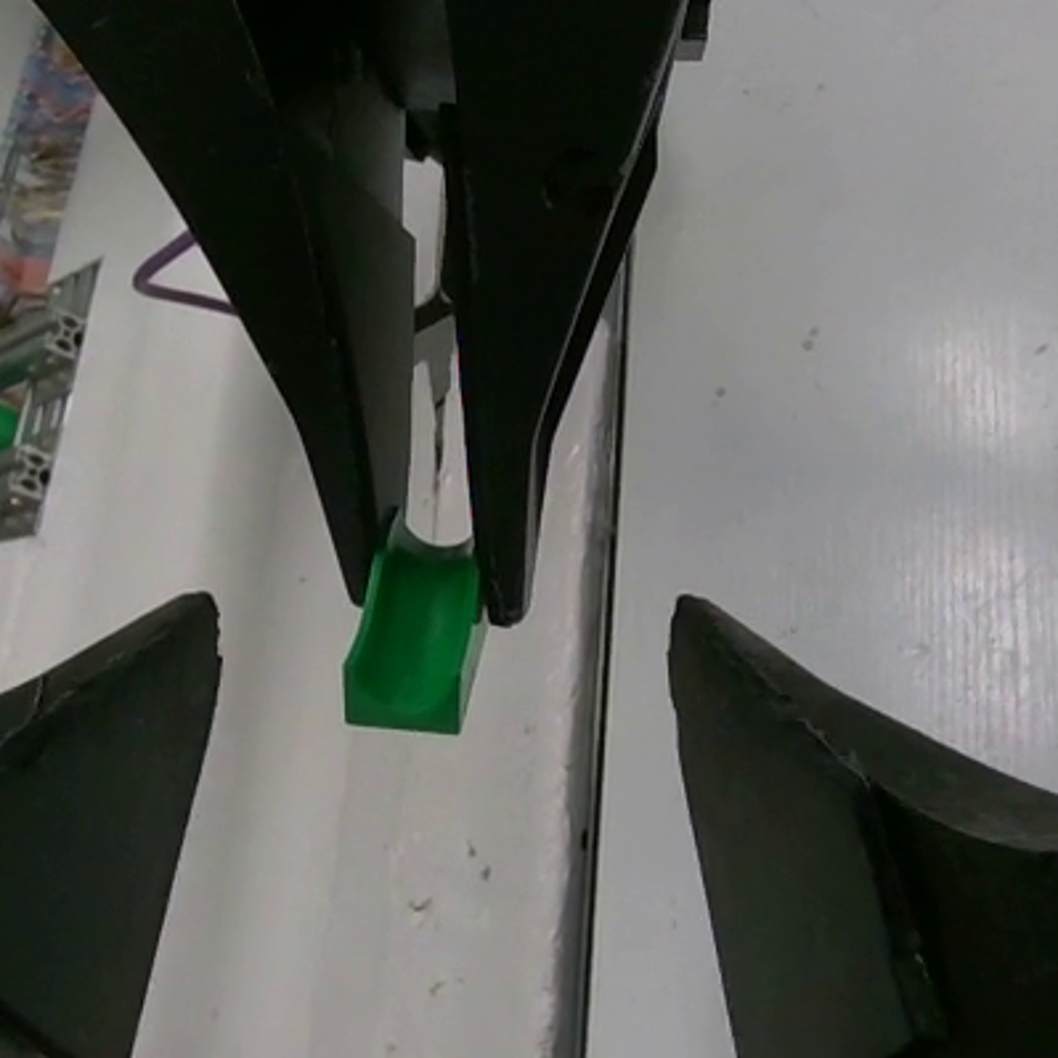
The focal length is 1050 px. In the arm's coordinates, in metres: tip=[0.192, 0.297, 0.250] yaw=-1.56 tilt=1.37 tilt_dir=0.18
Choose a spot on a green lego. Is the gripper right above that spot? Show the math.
Green lego: pixel (409, 635)
Going straight down, the gripper lands at: (440, 619)
Offset right in the picture ≈ 0.000 m
Offset up in the picture ≈ -0.003 m
Picture right, in the arm's axes = (cos(yaw), sin(yaw)) = (cos(-1.56), sin(-1.56)) = (0.011, -1.000)
Picture up, in the arm's axes = (-sin(yaw), cos(yaw)) = (1.000, 0.011)
Move = offset right × picture right + offset up × picture up = 0.000 × (0.011, -1.000) + (-0.003) × (1.000, 0.011) = (-0.003, 0.000) m
Goal = tip + move = (0.192, 0.297) + (-0.003, 0.000) = (0.189, 0.297) m
Length of the move = √((-0.003)² + 0.000²) = 0.003 m
Lined up (within 0.02 m)? 0.003 < 0.02, so yes
